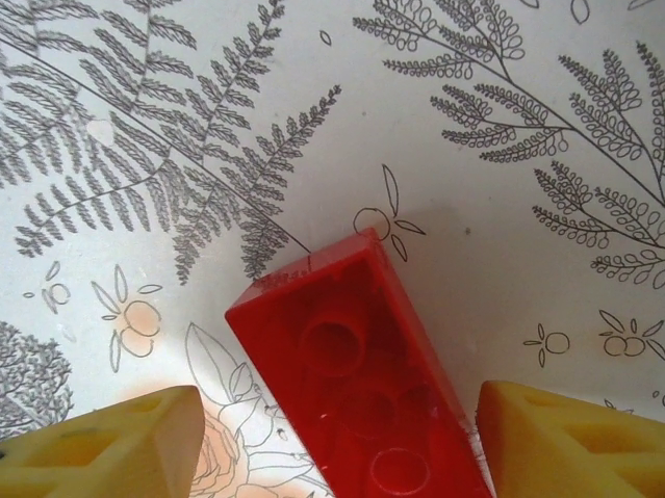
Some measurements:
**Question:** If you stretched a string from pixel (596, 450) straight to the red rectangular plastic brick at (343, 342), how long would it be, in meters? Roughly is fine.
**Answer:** 0.05 meters

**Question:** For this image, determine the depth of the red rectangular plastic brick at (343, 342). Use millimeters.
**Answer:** 77 millimeters

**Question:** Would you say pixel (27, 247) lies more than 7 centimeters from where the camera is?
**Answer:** Yes

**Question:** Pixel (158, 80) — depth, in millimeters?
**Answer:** 91 millimeters

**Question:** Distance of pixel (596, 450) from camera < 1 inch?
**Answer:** No

